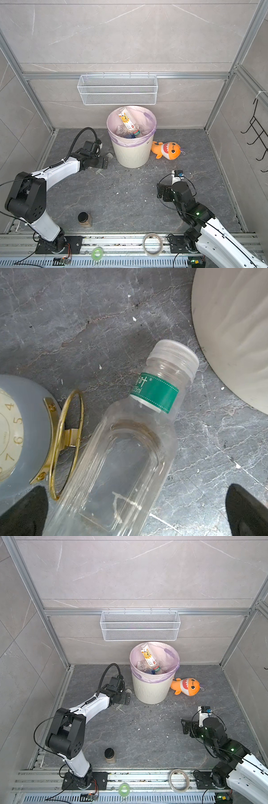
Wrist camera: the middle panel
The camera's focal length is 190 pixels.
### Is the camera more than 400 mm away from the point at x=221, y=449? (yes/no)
no

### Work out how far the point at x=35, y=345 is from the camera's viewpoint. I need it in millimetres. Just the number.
186

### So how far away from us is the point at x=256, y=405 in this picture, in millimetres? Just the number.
165

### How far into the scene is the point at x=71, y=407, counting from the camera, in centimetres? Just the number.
17.9

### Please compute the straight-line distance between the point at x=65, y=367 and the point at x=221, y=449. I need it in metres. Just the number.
0.167

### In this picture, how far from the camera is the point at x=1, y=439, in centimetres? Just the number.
13.5

